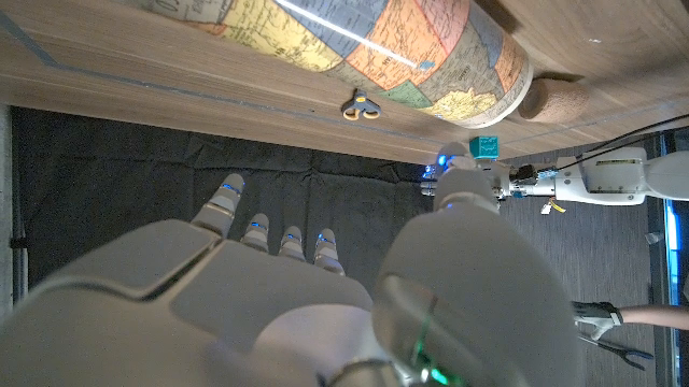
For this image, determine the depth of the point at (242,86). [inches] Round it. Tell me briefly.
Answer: Along the camera's viewing axis, the point at (242,86) is 17 in out.
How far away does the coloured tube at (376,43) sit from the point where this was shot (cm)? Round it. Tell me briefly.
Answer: In this image, the depth of the coloured tube at (376,43) is roughly 18 cm.
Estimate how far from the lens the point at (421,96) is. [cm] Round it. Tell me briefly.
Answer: The point at (421,96) appears at a camera distance of 23 cm.
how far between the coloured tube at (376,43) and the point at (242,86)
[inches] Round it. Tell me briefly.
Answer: The distance of the coloured tube at (376,43) from the point at (242,86) is about 13 in.
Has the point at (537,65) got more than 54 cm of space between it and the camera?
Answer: no
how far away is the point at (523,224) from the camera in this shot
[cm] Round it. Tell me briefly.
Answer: The point at (523,224) appears at a camera distance of 179 cm.
